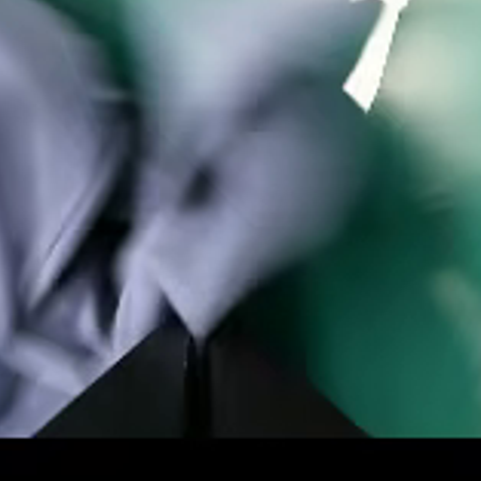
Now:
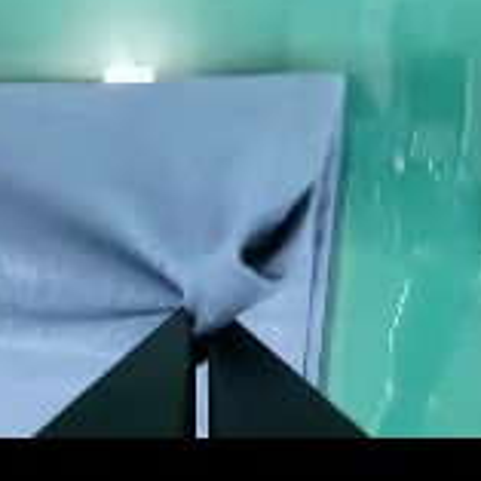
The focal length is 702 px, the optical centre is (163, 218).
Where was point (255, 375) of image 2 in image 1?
on the gripper
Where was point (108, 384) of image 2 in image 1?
on the gripper
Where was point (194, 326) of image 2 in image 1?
on the gripper
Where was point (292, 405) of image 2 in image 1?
on the gripper
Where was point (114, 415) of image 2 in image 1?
on the gripper
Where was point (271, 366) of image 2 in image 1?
on the gripper
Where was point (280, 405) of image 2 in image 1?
on the gripper
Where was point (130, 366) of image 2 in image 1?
on the gripper
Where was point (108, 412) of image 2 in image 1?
on the gripper
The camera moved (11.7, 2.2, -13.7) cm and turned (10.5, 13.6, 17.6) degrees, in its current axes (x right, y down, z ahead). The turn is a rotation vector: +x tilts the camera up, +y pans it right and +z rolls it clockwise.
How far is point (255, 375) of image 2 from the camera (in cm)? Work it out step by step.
Match in image 1: it moves with the camera, so can't triangulate
Depth by eye ~ 12.6 cm
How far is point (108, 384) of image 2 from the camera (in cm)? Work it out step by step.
Match in image 1: it moves with the camera, so can't triangulate
Depth by eye ~ 12.1 cm
